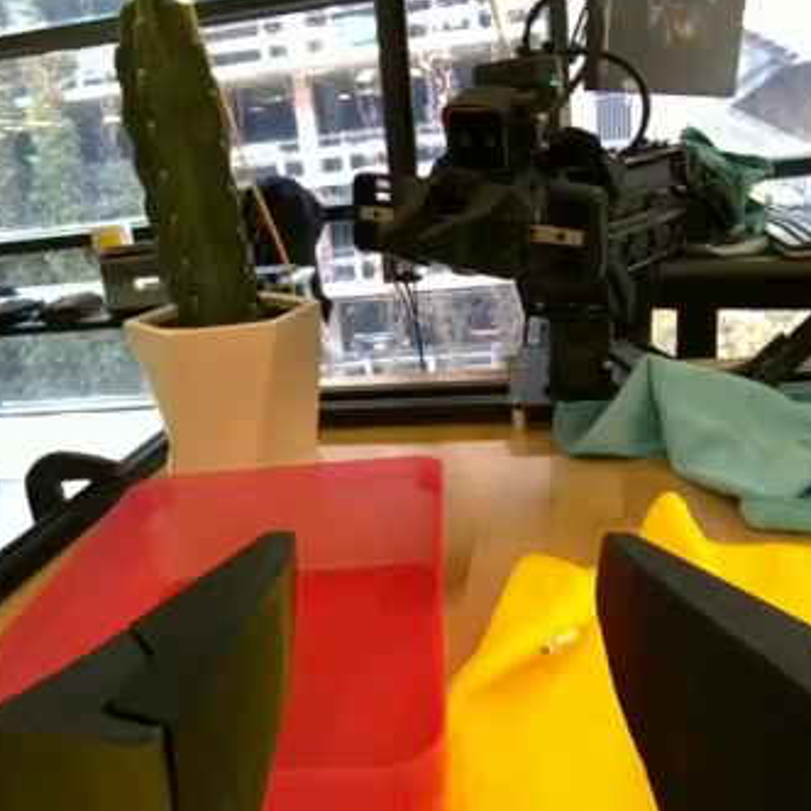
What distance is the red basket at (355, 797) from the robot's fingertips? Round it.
7 in

